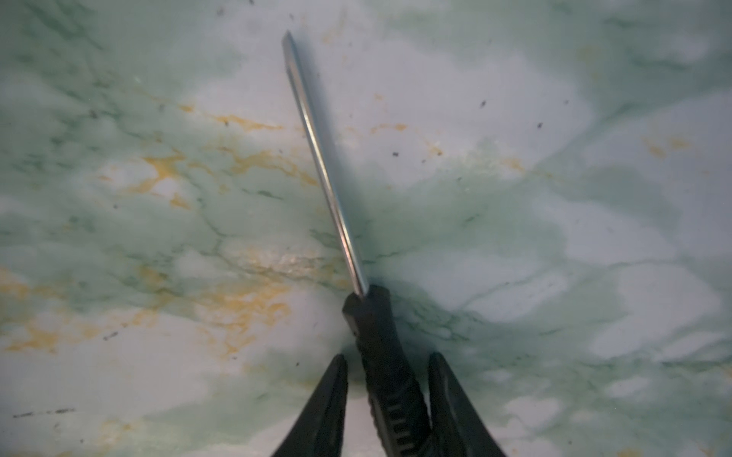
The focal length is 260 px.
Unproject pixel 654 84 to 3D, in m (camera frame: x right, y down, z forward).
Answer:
(0.079, -0.037, 0.074)

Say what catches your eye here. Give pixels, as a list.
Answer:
- screwdriver (374, 324)

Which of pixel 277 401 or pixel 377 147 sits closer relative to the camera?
pixel 377 147

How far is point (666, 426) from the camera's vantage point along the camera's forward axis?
0.353 feet

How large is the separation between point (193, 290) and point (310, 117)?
0.07 meters

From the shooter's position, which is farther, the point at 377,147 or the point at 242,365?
the point at 242,365

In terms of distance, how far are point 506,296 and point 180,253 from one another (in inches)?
4.47

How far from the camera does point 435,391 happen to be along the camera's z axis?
79 mm

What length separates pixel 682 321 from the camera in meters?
0.09

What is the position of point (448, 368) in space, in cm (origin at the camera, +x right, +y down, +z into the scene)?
(2.3, 4.5, 8.4)

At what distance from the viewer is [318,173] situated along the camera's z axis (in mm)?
78

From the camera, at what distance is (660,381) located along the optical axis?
0.10 metres

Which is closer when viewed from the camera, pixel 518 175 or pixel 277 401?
pixel 518 175

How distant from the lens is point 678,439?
0.11 metres

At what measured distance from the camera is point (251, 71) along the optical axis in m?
0.07

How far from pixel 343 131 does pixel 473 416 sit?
3.16 inches

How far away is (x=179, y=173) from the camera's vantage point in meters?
0.08

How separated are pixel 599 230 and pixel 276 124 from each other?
0.11m
